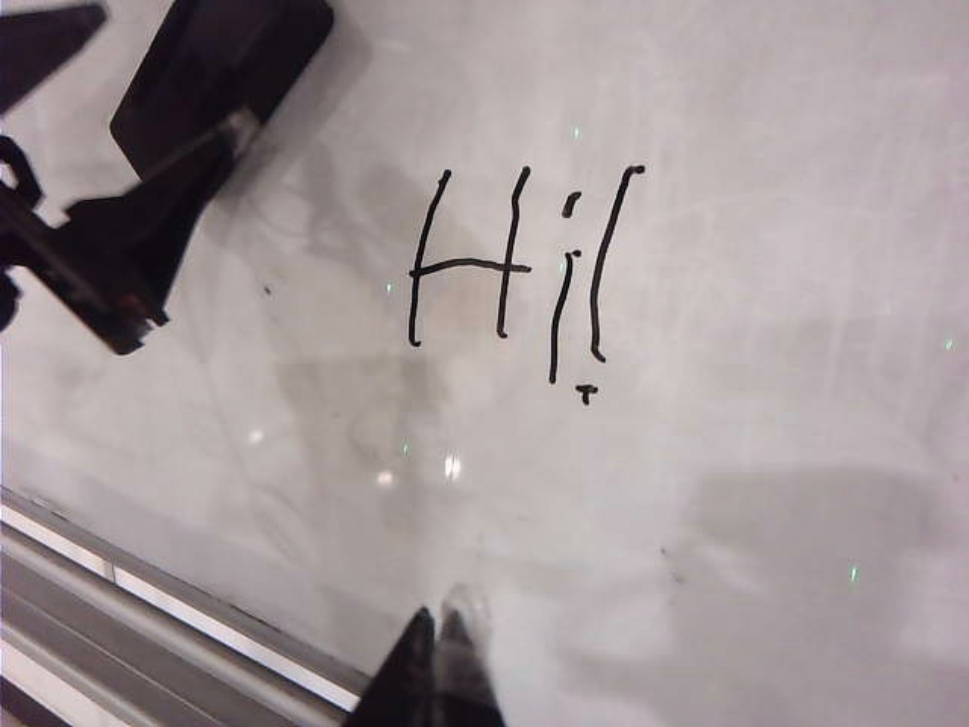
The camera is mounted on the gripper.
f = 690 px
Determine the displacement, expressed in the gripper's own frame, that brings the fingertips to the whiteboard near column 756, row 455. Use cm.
right by 10.3 / down by 8.2 / forward by 14.0

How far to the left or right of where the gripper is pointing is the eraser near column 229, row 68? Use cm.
left by 10.8

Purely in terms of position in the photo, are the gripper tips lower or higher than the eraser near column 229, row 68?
lower

